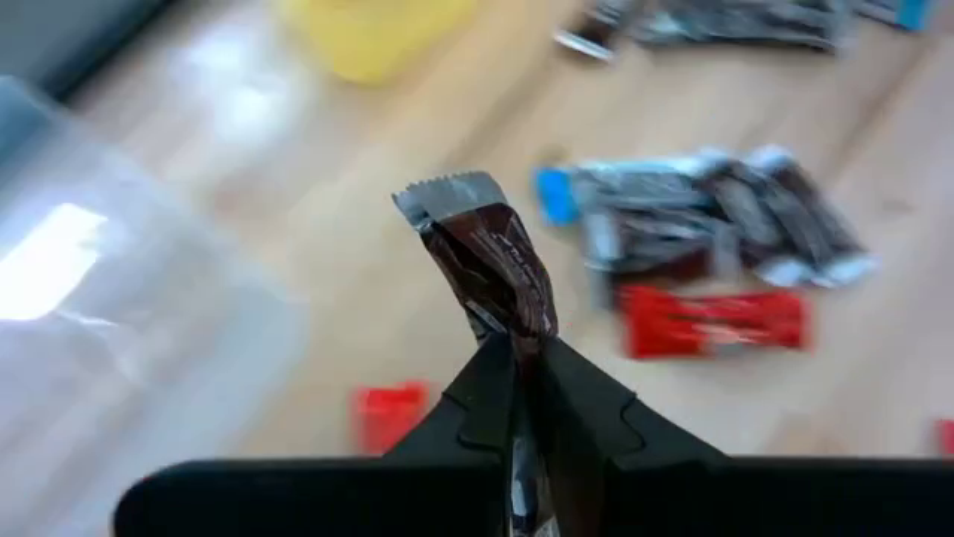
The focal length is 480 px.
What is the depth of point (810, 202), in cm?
24.4
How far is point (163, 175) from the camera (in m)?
0.298
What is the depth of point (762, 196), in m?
0.246
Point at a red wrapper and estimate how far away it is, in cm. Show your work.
Position in the image: (707, 327)
Edges: (626, 322), (807, 322)
Size in pixels = 807 - 626 = 181 px
Physical size: about 8.4 cm
Depth = focal length * physical size / size in pixels = 480 * 8.4 / 181 = 22.3 cm
